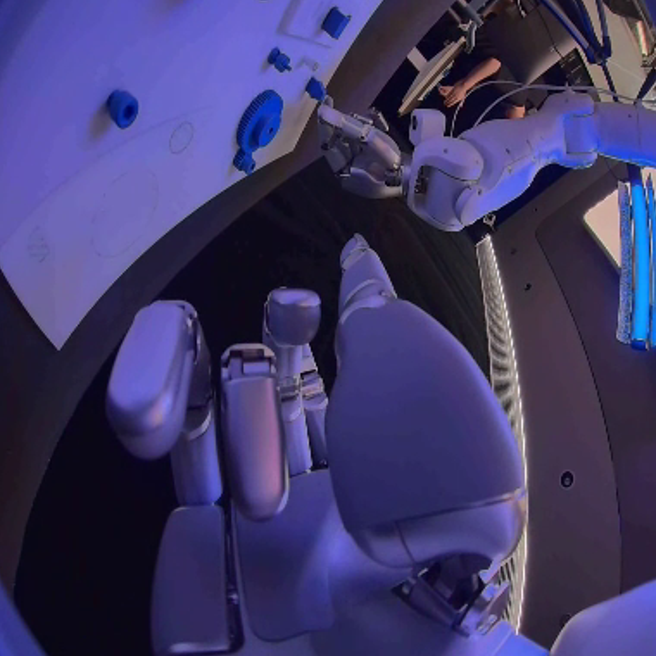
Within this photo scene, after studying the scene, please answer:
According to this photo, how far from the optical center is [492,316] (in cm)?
184.0

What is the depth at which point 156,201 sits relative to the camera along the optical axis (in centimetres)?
16.2

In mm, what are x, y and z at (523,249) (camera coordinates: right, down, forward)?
(2051, -683, 1853)

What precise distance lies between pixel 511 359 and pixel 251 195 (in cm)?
199.1

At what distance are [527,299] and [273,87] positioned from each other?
2.310m

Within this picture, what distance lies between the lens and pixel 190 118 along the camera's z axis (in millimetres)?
135

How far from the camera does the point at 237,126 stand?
197 mm

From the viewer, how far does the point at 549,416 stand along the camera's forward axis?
104.9 cm

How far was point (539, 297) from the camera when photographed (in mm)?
1494

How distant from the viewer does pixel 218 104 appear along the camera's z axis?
15.0 centimetres

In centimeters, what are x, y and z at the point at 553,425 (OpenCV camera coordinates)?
(144.8, 51.2, 100.5)

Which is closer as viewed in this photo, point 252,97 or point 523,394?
point 252,97

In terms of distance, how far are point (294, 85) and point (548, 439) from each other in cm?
182.4

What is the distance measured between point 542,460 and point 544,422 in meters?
0.214

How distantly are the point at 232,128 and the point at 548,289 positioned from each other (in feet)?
7.778

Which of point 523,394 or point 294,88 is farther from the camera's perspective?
point 523,394

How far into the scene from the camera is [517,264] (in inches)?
72.83

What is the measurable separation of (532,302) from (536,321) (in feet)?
0.608

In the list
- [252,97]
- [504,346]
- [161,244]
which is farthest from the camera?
[504,346]

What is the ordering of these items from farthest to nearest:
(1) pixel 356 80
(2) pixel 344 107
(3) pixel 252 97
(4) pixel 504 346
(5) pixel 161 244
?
(4) pixel 504 346 → (2) pixel 344 107 → (1) pixel 356 80 → (5) pixel 161 244 → (3) pixel 252 97

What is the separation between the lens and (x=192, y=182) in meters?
0.195

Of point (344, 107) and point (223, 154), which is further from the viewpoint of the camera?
point (344, 107)

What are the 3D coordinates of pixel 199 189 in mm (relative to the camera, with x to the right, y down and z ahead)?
(-139, -118, 213)
